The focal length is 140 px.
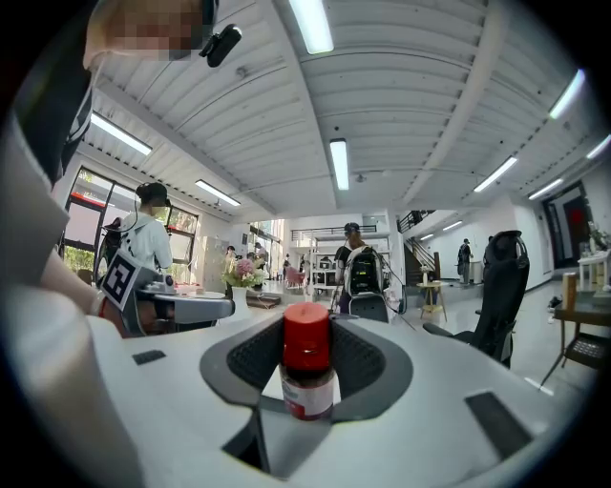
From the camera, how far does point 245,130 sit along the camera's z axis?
5.587 ft

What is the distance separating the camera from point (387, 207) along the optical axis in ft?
11.96

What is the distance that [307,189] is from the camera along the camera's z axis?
3366 millimetres

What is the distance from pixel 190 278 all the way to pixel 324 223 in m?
4.86

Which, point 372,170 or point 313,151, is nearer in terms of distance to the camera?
point 313,151

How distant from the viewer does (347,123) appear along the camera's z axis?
5.260 feet

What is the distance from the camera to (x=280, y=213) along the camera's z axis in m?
4.56

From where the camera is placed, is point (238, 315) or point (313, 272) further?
point (313, 272)

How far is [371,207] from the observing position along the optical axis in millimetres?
3769

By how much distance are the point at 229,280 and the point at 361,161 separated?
277.4cm

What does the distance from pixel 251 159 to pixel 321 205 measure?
2393mm

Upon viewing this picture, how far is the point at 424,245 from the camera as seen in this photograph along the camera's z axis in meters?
4.90

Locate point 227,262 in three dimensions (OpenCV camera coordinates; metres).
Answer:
(-0.309, 0.088, 0.533)

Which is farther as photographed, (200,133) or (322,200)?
(322,200)

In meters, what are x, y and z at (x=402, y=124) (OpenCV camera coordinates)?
(1.365, -1.632, 1.448)

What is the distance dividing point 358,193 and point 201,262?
15.597 feet

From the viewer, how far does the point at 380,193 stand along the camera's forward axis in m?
3.35
